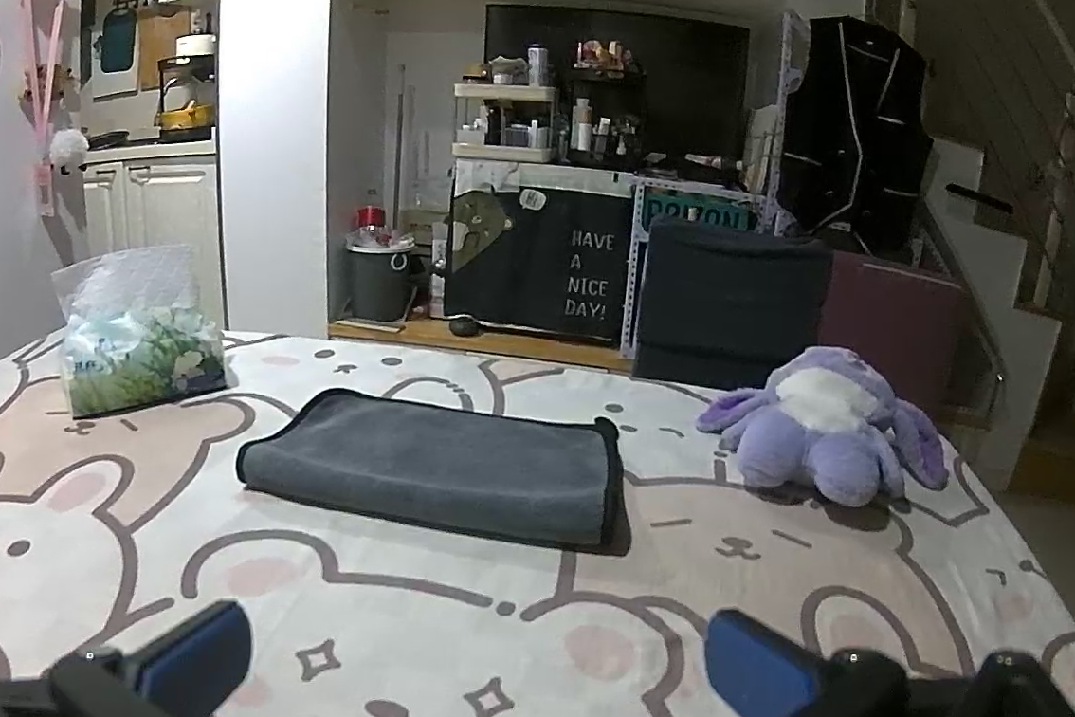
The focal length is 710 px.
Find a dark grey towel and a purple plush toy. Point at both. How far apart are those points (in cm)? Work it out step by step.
Dark grey towel: at (515, 479), depth ≈ 56.8 cm
Purple plush toy: at (814, 428), depth ≈ 56.7 cm
Gap in the image plane ≈ 26.7 cm
Depth gap = 56.8 − 56.7 = 0.1 cm
Distance = √(gap in the image plane² + depth gap²) = √(26.7² + 0.1²) = 26.7 cm
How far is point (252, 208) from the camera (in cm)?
233.4
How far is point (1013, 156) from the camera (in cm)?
166.6
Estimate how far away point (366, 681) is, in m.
0.39
